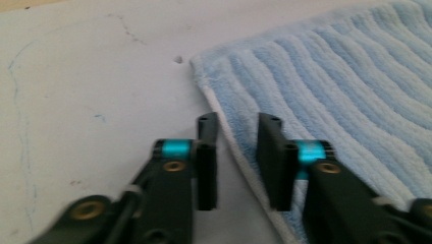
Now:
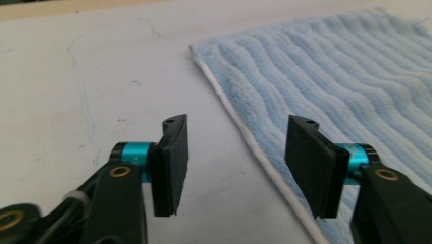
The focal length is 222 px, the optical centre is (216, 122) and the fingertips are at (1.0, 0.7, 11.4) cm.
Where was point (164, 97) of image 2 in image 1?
[138, 140]
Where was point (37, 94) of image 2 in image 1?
out of view
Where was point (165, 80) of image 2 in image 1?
[141, 112]
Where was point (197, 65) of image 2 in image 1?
[200, 91]
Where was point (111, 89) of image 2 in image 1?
[64, 131]
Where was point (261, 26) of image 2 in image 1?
[286, 24]
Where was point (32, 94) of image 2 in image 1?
out of view
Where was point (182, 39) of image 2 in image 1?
[166, 43]
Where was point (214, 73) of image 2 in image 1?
[223, 105]
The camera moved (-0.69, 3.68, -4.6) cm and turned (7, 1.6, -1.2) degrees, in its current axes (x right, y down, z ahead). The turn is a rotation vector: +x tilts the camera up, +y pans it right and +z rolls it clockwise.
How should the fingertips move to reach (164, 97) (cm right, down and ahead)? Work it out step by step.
Same point in image 1: (138, 140)
Lens distortion: small
Corrected for the turn = (138, 140) rotated by (-7, -1.6, 1.2) degrees = (129, 166)
Parallax in y = 166 - 97 = 69 px
Pixels from centre = 166 - 122 = 44 px
Depth = (focal length * move down - pixels from centre * move ahead) / parallax = (222 * 3.68 - 44 * (-4.6)) / 69 = (816.96 - (-202.4)) / 69 = 1019.36 / 69 = 14.8 cm
Right of the camera = (x - centre x) * depth / focal length = (164 - 216) * 14.8 / 222 = -3.5 cm
Down from the camera = (y - centre y) * depth / focal length = (97 - 122) * 14.8 / 222 = -1.7 cm
Offset = (right, down, depth) - fingertips = (-3.5, -1.7, 14.8) - (1.0, 0.7, 11.4) = (-4.5, -2.4, 3.4) cm
Between the fingers? no
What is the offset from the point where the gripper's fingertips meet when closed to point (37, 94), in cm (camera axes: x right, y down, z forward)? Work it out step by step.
Same point in image 1: out of view, so can't triangulate
Depth by eye ≈ 14.6 cm
Right of the camera = (x - centre x) * depth / focal length = (37 - 216) * 14.6 / 222 = -11.8 cm
Down from the camera = (y - centre y) * depth / focal length = (94 - 122) * 14.6 / 222 = -1.8 cm
Offset = (right, down, depth) - fingertips = (-11.8, -1.8, 14.6) - (1.0, 0.7, 11.4) = (-12.8, -2.5, 3.2) cm
Between the fingers? no
